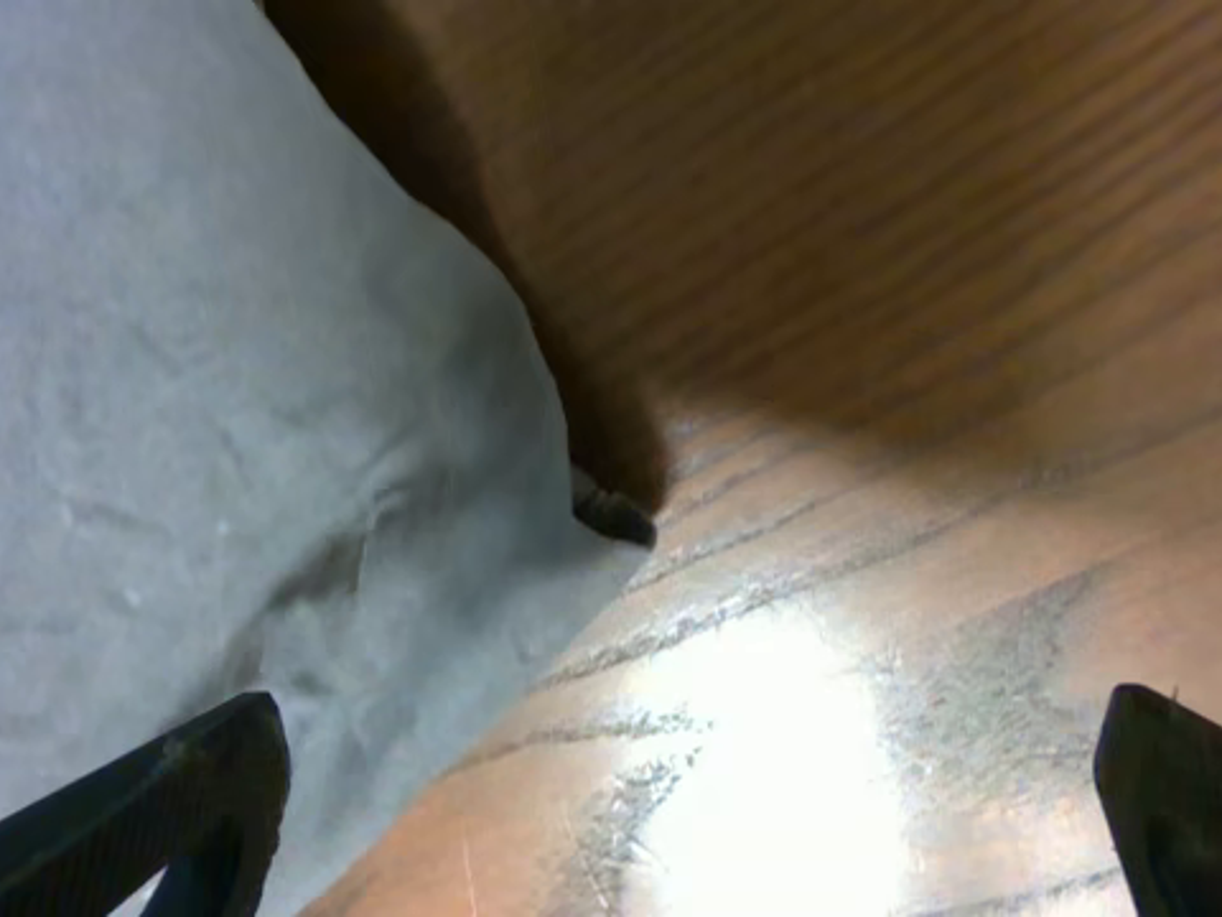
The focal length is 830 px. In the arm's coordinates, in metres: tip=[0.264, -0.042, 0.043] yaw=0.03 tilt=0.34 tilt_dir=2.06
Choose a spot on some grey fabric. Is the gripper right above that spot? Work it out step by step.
Grey fabric: pixel (225, 467)
Going straight down, the gripper lands at: (734, 606)
Gap right in the image ≈ -0.101 m
Gap up in the image ≈ 0.023 m
Image right, in the arm's axes = (cos(yaw), sin(yaw)) = (cos(0.03), sin(0.03)) = (1.000, 0.030)
Image up, in the arm's axes = (-sin(yaw), cos(yaw)) = (-0.030, 1.000)
Move = gap right · image right + gap up · image up = -0.101 · (1.000, 0.030) + 0.023 · (-0.030, 1.000) = (-0.102, 0.020) m
Target = tip + move = (0.264, -0.042) + (-0.102, 0.020) = (0.162, -0.022) m
Distance to move = √((-0.102)² + 0.020²) = 0.104 m
Lined up (within 0.02 m)? 0.104 ≥ 0.02, so no
